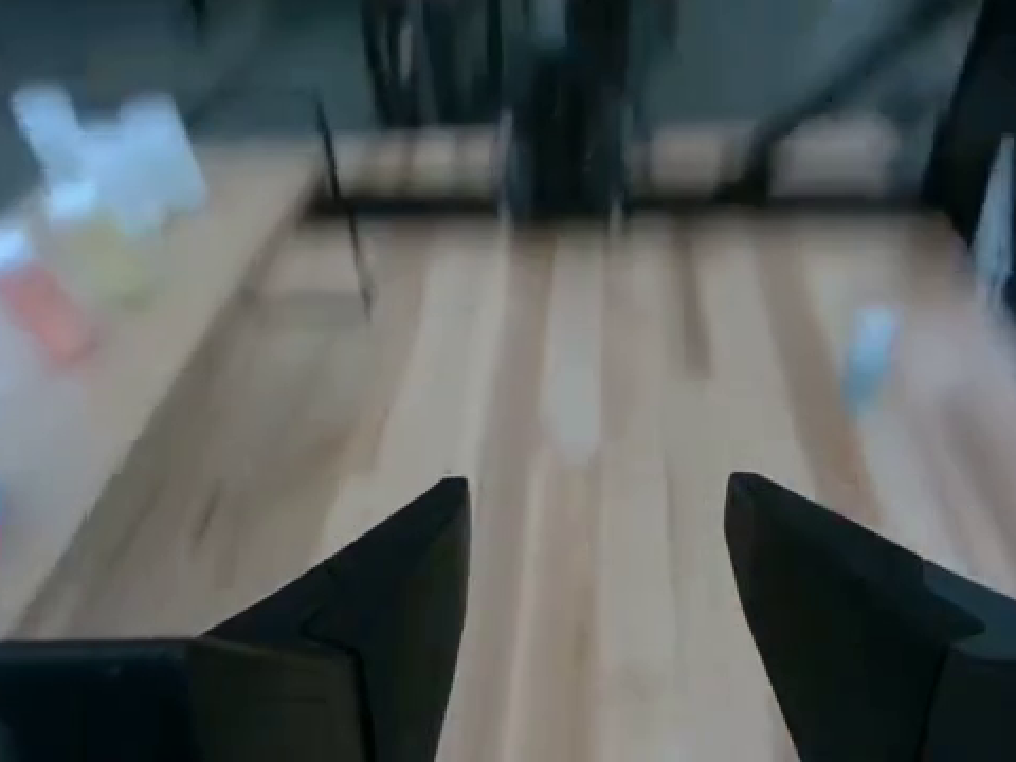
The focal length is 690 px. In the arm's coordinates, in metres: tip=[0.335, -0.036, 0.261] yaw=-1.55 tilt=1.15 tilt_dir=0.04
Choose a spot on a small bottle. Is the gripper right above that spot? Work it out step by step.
Small bottle: at (3, 261)
Where the gripper would land: below the image
Gap right in the image ≈ -0.250 m
Gap up in the image ≈ 0.189 m
Image right, in the arm's axes = (cos(yaw), sin(yaw)) = (cos(-1.55), sin(-1.55)) = (0.021, -1.000)
Image up, in the arm's axes = (-sin(yaw), cos(yaw)) = (1.000, 0.021)
Move = gap right * image right + gap up * image up = -0.250 * (0.021, -1.000) + 0.189 * (1.000, 0.021) = (0.184, 0.254) m
Target = tip + move = (0.335, -0.036) + (0.184, 0.254) = (0.519, 0.218) m
Distance to move = sqrt(0.184^2 + 0.254^2) = 0.314 m
Lined up (within 0.02 m)? 0.314 >= 0.02, so no
